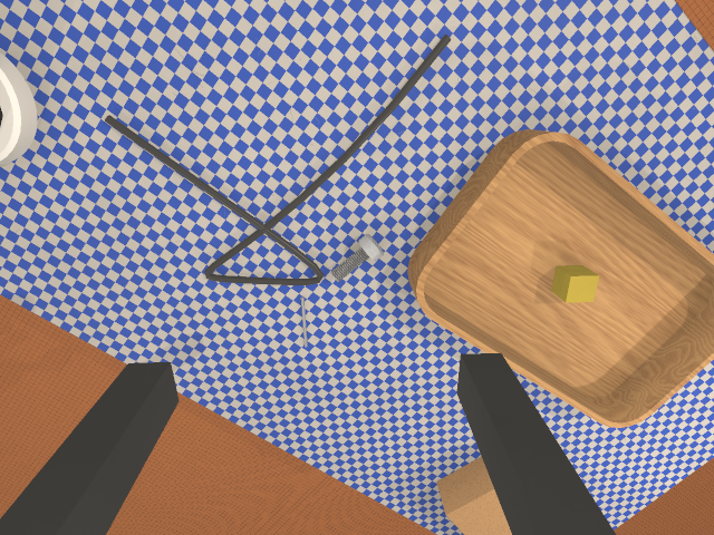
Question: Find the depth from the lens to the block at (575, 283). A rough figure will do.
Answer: 348 mm

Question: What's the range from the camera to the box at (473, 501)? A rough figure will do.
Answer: 416 mm

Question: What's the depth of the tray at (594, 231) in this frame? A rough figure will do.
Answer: 358 mm

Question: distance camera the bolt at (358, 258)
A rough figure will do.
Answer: 342 mm

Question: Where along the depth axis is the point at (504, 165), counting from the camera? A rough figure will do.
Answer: 295 mm

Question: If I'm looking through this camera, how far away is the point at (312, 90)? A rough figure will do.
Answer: 308 mm

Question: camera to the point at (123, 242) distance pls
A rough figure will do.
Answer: 342 mm

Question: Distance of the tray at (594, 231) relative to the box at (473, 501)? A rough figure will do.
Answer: 290 mm

